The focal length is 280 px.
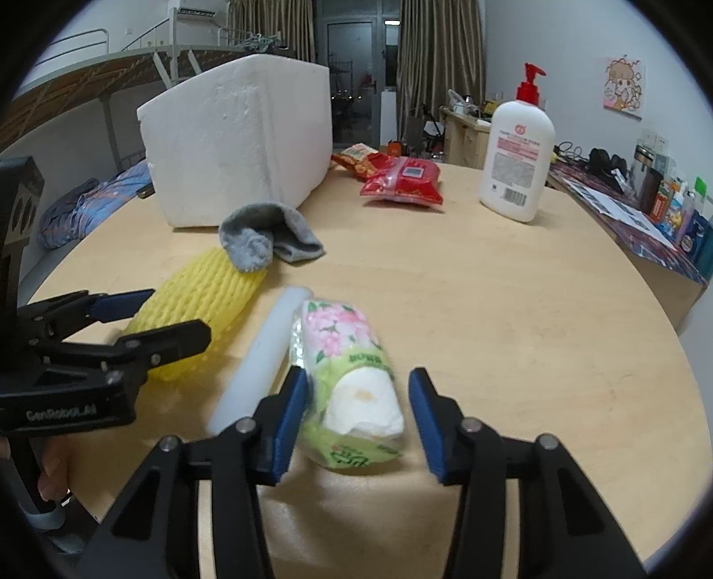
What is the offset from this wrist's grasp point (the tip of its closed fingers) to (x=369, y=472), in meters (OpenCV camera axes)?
(0.004, 0.039, -0.023)

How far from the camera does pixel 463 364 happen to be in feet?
0.484

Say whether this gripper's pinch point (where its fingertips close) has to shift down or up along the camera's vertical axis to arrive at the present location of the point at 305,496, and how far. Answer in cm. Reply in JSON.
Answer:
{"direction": "down", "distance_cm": 4.9}

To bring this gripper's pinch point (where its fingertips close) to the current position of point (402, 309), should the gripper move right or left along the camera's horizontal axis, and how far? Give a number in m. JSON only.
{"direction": "right", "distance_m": 0.029}

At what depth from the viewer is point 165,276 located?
0.688 ft

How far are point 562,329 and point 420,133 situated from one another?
3018 millimetres

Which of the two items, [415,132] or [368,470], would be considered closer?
[368,470]

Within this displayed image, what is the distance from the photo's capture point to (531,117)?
193mm

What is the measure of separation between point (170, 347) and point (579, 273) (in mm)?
342

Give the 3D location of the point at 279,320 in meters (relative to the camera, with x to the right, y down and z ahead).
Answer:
(-0.046, 0.010, 0.158)

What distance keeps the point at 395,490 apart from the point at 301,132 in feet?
0.994

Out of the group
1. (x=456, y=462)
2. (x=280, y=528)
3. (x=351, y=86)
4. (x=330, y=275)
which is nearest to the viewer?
(x=456, y=462)

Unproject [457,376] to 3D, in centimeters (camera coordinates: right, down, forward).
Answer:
(5.6, 4.1, 14.2)

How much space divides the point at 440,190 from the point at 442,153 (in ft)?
7.976

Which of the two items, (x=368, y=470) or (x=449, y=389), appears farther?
(x=449, y=389)

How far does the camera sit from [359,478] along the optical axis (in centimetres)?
10.4

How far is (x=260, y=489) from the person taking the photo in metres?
0.098

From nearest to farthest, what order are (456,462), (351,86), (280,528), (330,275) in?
(456,462) → (280,528) → (330,275) → (351,86)

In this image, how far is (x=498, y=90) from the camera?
1890 mm

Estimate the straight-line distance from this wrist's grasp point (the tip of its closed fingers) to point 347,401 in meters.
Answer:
0.037

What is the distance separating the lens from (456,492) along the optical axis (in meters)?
0.096

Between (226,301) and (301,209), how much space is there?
0.168m

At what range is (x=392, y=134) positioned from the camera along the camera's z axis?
10.103 ft

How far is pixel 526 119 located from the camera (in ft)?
0.650

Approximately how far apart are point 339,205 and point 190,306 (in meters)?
0.205

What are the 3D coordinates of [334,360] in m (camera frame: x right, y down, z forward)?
(-0.009, 0.024, 0.110)

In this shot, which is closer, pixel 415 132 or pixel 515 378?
pixel 515 378
